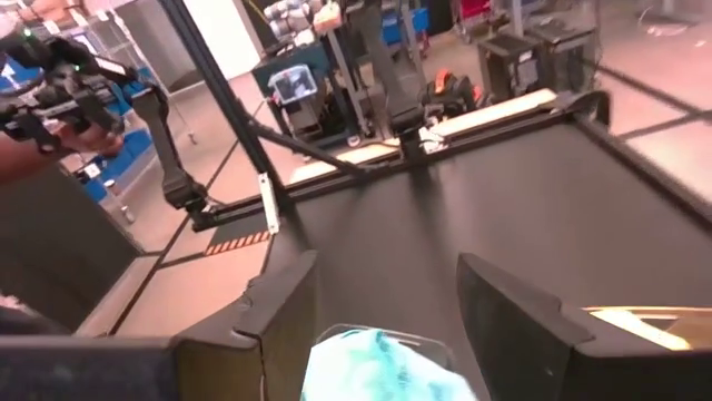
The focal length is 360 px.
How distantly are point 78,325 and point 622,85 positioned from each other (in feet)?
12.763

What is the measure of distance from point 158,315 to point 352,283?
1.929m

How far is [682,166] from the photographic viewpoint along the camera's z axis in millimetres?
1694

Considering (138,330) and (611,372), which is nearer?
(611,372)

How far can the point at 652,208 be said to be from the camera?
0.559 metres

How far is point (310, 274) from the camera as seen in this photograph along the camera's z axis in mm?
87

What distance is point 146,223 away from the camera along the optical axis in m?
3.242

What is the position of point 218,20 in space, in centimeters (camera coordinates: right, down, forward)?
(-154.6, -203.8, 402.1)

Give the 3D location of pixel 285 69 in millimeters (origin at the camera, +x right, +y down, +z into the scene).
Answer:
(-542, -1012, 2748)

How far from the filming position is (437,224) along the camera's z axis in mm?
696

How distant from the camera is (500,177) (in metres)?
0.747

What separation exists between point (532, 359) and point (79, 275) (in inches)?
115.86

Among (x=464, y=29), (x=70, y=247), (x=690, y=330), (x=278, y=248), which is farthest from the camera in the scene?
(x=464, y=29)

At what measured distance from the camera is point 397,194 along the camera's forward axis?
32.48 inches

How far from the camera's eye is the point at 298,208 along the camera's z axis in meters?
0.920

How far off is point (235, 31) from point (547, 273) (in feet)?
14.439

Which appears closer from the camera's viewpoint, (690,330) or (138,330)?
(690,330)
